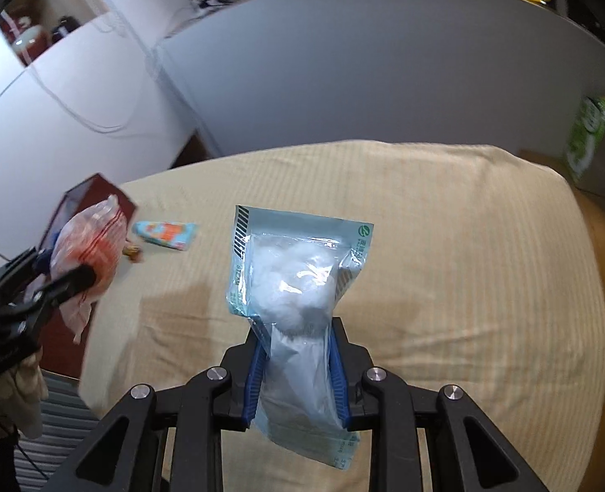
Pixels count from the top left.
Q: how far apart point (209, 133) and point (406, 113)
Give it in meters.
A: 0.585 meters
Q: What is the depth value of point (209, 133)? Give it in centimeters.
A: 73.1 centimeters
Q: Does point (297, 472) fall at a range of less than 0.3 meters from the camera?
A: Yes
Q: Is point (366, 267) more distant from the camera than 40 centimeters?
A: No
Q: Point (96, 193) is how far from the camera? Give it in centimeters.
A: 28.6 centimeters
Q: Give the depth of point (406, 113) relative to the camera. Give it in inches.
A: 21.2 inches
